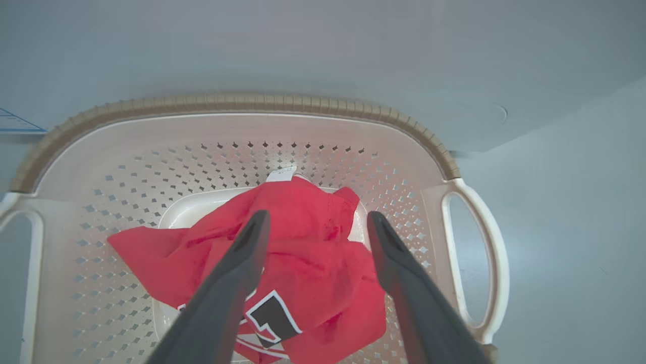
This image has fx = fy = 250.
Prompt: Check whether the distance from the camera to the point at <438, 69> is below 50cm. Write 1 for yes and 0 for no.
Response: 1

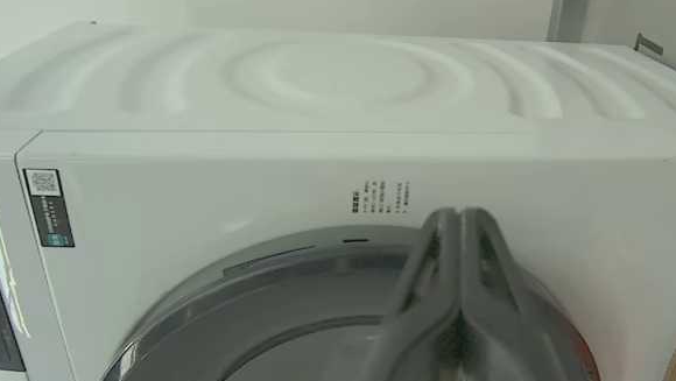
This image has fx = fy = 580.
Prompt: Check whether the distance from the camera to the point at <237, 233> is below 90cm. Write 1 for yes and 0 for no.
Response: 1

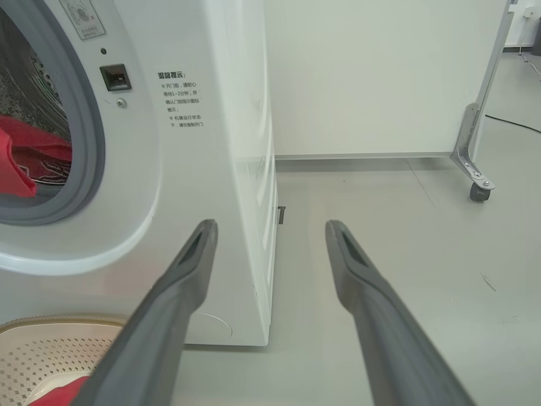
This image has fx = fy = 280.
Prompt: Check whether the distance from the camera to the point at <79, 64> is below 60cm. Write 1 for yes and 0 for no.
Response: 1

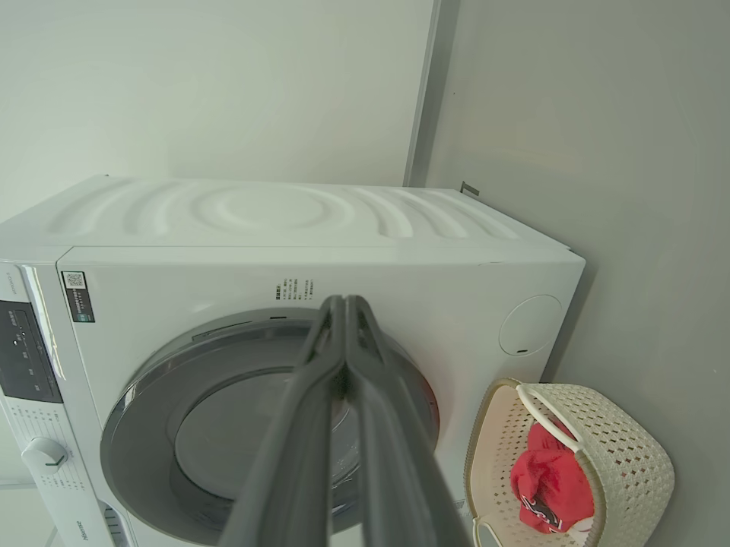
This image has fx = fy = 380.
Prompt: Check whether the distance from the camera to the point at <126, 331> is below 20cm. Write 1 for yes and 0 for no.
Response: 0

